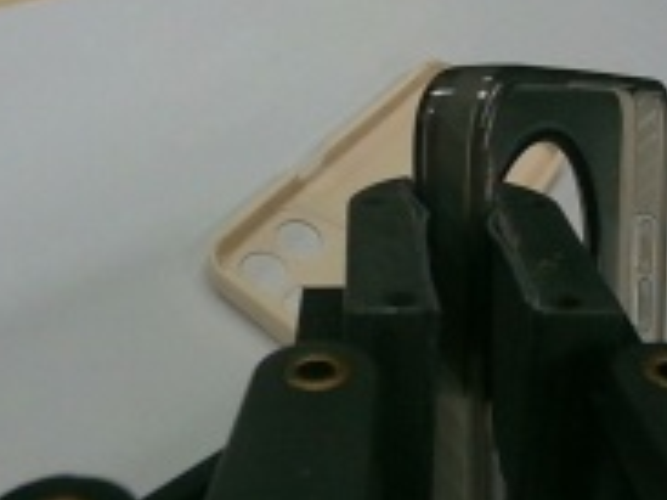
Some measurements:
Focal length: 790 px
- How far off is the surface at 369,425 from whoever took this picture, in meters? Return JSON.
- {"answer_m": 0.066}
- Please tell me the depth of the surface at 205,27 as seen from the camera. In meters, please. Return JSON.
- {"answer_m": 0.368}
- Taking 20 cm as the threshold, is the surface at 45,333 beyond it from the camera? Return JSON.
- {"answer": true}
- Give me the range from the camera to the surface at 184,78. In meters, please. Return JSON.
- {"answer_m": 0.345}
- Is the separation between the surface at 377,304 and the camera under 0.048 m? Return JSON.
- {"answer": false}
